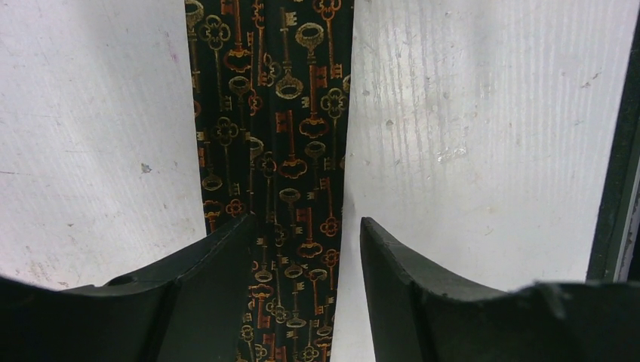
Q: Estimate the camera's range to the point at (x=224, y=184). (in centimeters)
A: Somewhere near 15.0 cm.
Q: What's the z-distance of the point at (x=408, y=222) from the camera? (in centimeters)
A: Roughly 16.8 cm.
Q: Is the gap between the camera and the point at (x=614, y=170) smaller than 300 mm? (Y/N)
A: Y.
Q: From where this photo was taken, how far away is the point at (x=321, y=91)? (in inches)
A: Looks like 5.4 in.
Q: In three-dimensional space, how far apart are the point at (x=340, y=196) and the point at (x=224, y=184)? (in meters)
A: Looks like 0.054 m.
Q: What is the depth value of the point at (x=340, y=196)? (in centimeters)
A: 15.6 cm or so.
